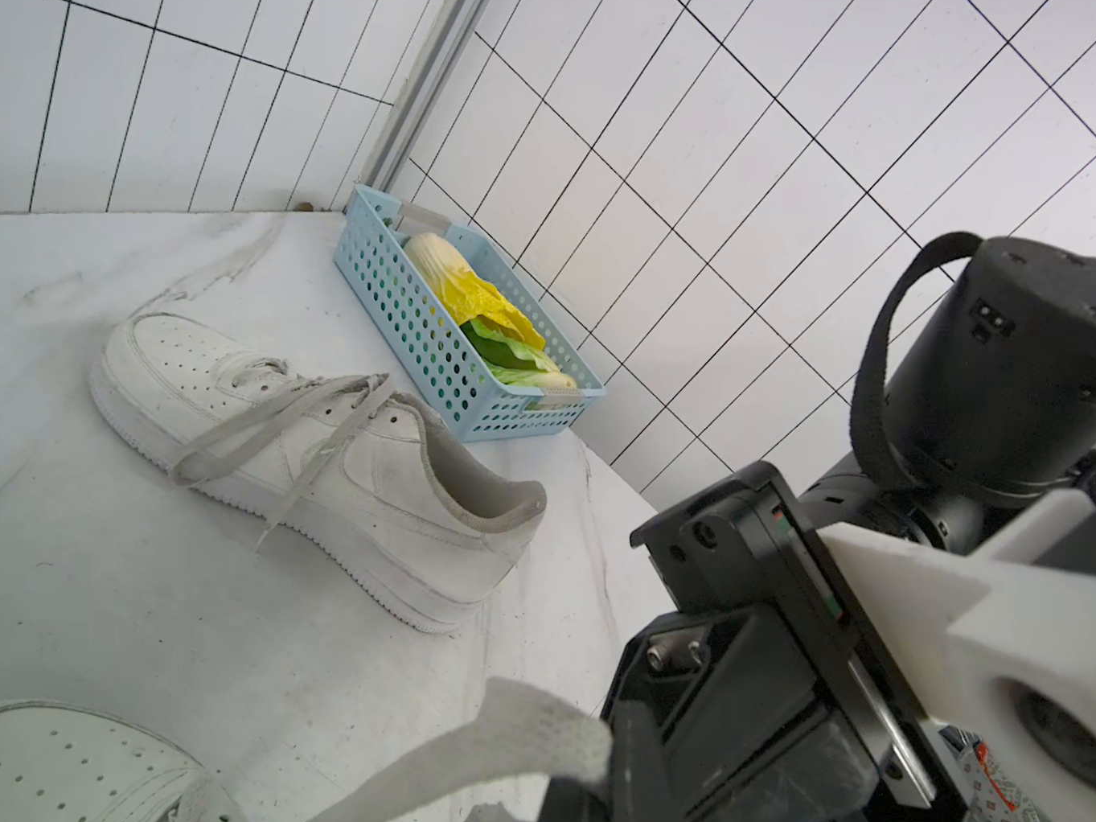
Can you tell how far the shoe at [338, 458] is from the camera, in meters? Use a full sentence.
Looking through the camera, the shoe at [338, 458] is about 0.313 m away.
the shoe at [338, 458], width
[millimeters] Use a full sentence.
The estimated width of the shoe at [338, 458] is 98 mm.
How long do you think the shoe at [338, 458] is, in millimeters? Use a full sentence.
At full length, the shoe at [338, 458] measures close to 263 mm.
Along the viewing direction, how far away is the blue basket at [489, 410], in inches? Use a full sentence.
The distance between the lens and the blue basket at [489, 410] is 19.8 in.
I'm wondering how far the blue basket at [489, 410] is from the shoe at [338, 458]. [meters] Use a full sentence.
The estimated distance from the blue basket at [489, 410] to the shoe at [338, 458] is 0.200 m.
